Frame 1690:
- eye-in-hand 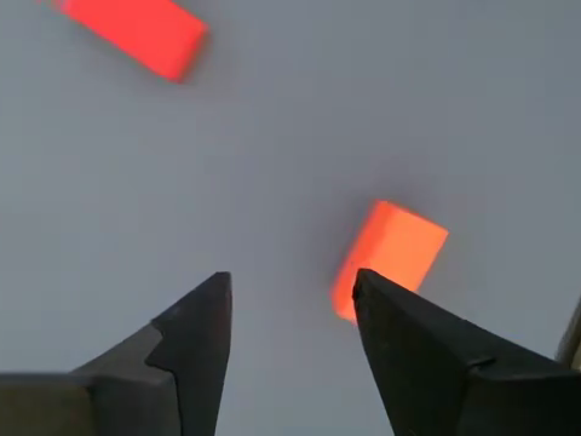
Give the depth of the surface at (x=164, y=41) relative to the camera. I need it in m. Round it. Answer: 0.19 m.
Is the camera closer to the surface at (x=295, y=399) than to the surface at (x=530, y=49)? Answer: No.
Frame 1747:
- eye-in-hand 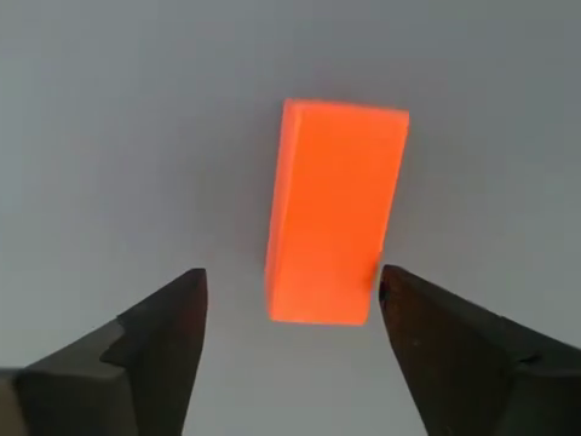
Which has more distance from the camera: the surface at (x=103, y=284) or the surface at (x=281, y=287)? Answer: The surface at (x=103, y=284).
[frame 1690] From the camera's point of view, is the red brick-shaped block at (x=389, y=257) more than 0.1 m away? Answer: Yes.
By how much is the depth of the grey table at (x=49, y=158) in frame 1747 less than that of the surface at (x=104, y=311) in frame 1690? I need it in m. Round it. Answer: 0.10 m.
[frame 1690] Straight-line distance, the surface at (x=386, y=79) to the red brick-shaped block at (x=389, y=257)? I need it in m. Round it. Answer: 0.09 m.
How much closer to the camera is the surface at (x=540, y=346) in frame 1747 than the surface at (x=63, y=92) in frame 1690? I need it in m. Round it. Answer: 0.13 m.
